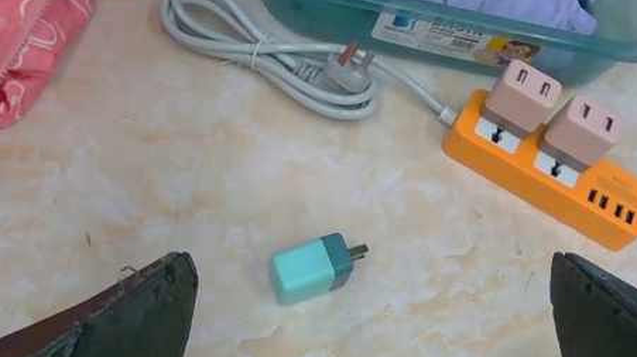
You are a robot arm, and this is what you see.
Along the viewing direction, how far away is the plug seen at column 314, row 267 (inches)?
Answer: Roughly 14.2 inches from the viewpoint.
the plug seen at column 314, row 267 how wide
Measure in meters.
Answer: Maybe 0.032 meters.
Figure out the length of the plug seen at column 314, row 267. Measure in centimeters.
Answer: My estimate is 6.4 centimeters.
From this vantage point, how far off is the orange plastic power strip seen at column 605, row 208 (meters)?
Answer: Roughly 0.440 meters from the viewpoint.
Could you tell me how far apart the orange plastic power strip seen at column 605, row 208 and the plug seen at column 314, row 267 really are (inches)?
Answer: It's about 8.7 inches.
